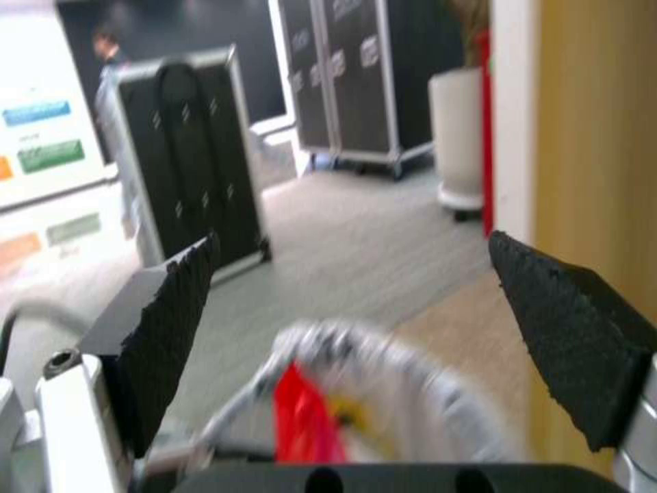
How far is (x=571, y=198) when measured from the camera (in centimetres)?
23.9

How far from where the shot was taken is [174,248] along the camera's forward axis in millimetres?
1325

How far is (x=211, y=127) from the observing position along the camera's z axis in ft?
4.319

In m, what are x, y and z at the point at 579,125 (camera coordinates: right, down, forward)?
(0.174, -0.062, 0.226)

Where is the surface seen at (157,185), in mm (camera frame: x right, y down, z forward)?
(-654, -174, 1264)

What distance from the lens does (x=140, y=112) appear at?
1199 mm

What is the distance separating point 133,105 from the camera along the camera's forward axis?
46.69 inches

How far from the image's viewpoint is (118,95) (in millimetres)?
1159

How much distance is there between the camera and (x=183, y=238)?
4.391 feet

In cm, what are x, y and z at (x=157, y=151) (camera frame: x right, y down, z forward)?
(-64.2, -26.7, 124.6)

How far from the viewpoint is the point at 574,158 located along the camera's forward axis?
0.231 m

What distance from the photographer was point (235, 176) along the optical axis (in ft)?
4.557
